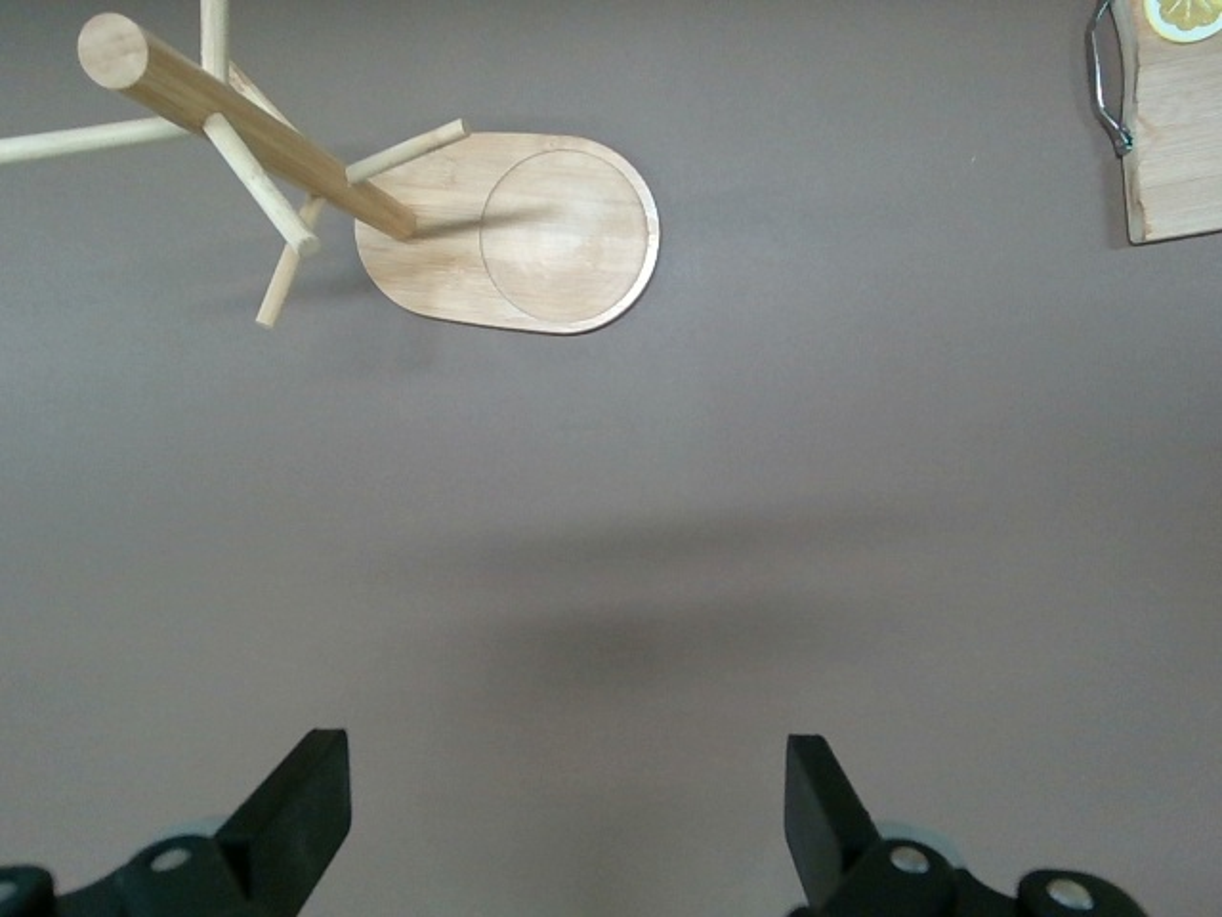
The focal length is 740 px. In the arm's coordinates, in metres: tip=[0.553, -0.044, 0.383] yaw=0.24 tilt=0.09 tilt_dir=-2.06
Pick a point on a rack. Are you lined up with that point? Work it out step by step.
Rack: at (506, 230)
Going straight down, the gripper lands at: (633, 471)
Gap right in the picture: about -0.085 m
Gap up in the picture: about 0.173 m
Picture right, in the arm's axes = (cos(yaw), sin(yaw)) = (cos(0.24), sin(0.24)) = (0.971, 0.238)
Picture up, in the arm's axes = (-sin(yaw), cos(yaw)) = (-0.238, 0.971)
Move = gap right * picture right + gap up * picture up = -0.085 * (0.971, 0.238) + 0.173 * (-0.238, 0.971) = (-0.124, 0.148) m
New position = tip + move = (0.553, -0.044) + (-0.124, 0.148) = (0.429, 0.104) m
Distance to move = sqrt((-0.124)^2 + 0.148^2) = 0.193 m
Lined up (within 0.02 m)? 0.193 >= 0.02, so no
